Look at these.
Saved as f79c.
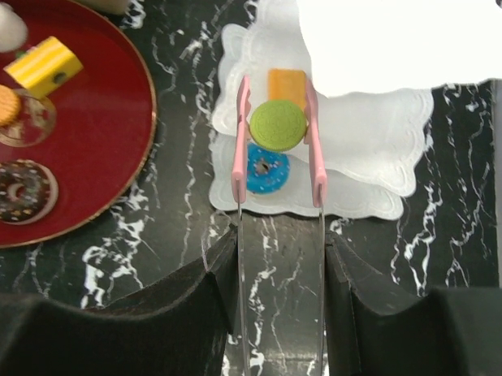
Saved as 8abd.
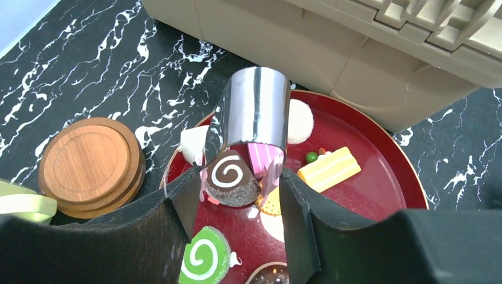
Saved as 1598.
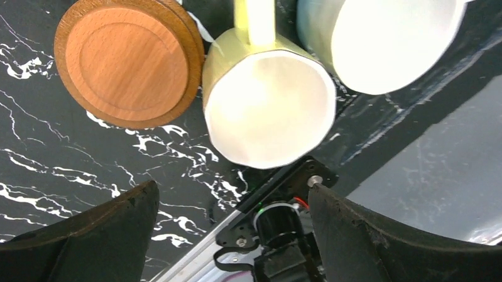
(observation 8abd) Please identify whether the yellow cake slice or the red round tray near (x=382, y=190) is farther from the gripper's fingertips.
the red round tray

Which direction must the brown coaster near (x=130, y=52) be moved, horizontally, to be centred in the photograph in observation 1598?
right

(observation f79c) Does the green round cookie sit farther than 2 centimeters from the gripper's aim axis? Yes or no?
yes

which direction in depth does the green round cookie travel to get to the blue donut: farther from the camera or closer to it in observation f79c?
farther

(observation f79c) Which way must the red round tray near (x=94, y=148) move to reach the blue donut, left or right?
right

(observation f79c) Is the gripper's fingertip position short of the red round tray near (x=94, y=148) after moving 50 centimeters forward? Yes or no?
no

